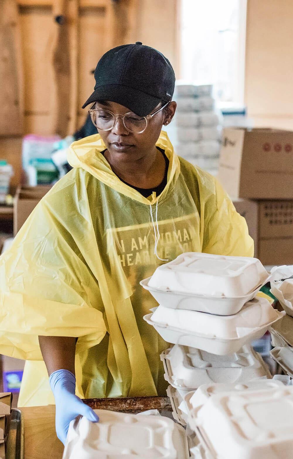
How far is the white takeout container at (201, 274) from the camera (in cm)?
103.9
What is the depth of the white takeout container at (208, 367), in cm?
112.1
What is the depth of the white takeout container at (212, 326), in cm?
101.8
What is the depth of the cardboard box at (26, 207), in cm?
257.8
